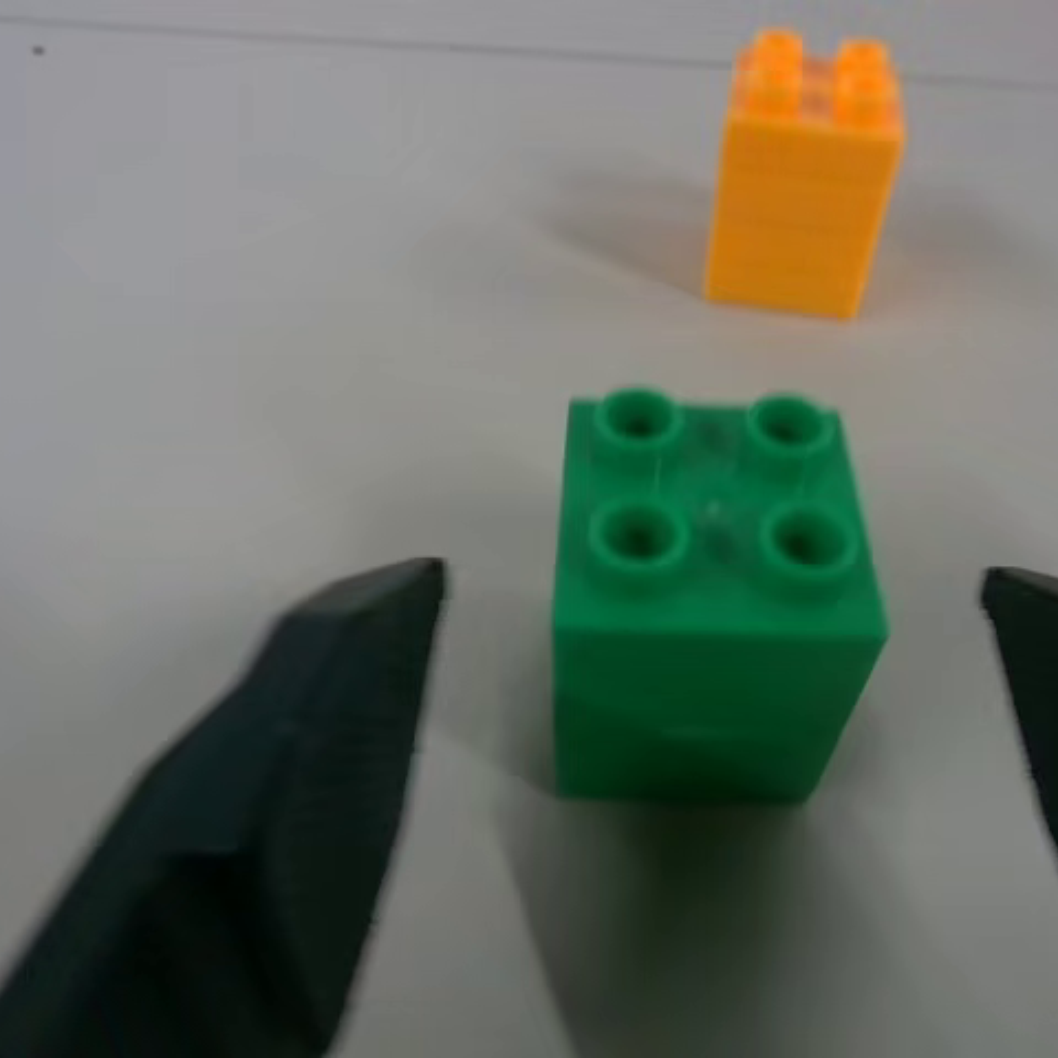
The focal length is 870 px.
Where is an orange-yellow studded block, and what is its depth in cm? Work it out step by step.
Position in the image: (803, 175)
Edges: (787, 312), (824, 61)
Apparent size = sqrt((824 - 787)^2 + (312 - 61)^2) = 254 px
Actual size: about 5.0 cm
Depth = focal length * actual size / apparent size = 870 * 5.0 / 254 = 17.1 cm
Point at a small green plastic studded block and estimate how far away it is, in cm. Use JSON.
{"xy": [719, 598], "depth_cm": 8.7}
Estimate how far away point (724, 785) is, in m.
0.106
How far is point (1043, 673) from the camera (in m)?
0.086
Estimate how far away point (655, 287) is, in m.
0.182
